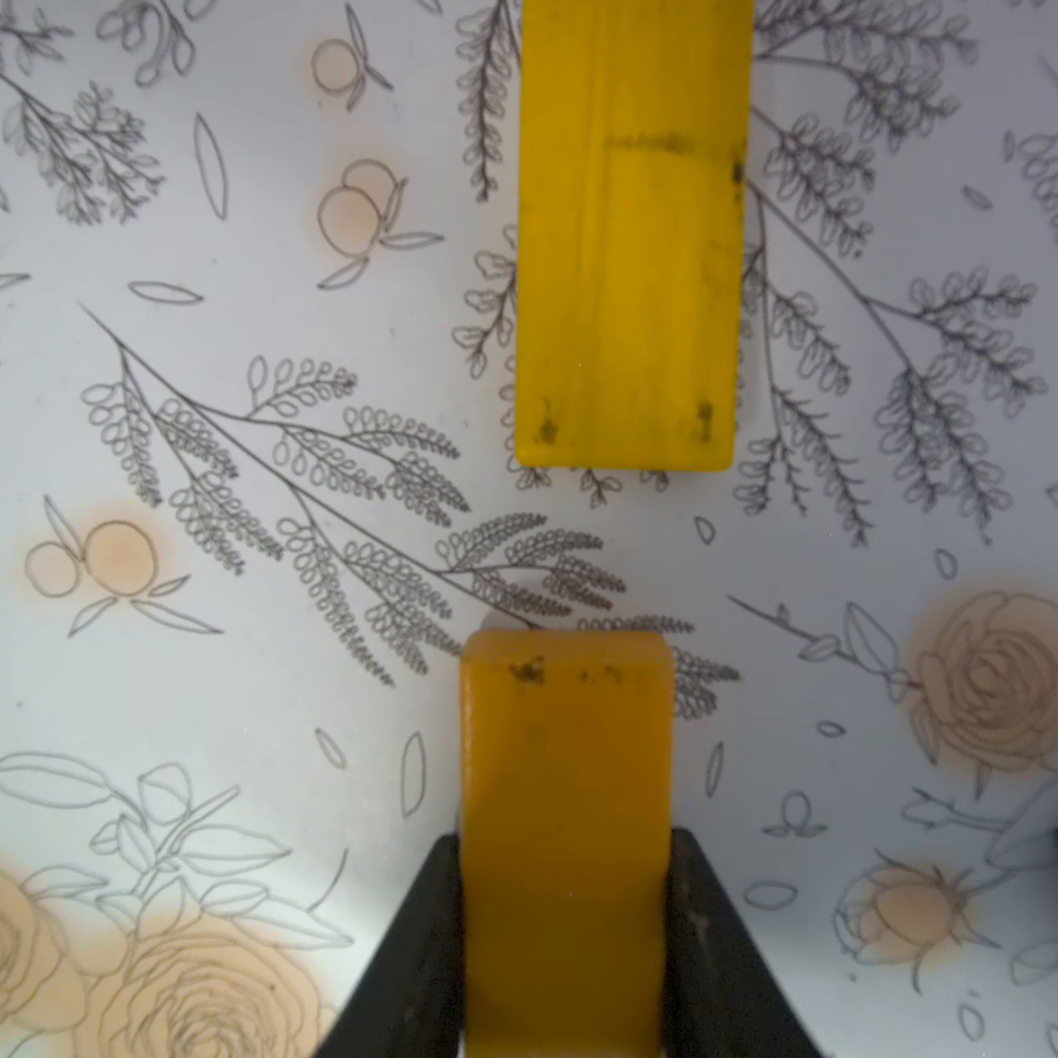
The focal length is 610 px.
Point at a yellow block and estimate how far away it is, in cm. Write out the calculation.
Location: (635, 49)
Edges: (521, 221), (741, 225)
Apparent size = sqrt((741 - 521)^2 + (225 - 221)^2) = 220 px
Physical size: about 2.9 cm
Depth = focal length * physical size / apparent size = 610 * 2.9 / 220 = 8.0 cm
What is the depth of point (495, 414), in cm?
9.5
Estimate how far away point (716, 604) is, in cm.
9.7
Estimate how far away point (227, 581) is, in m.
0.097
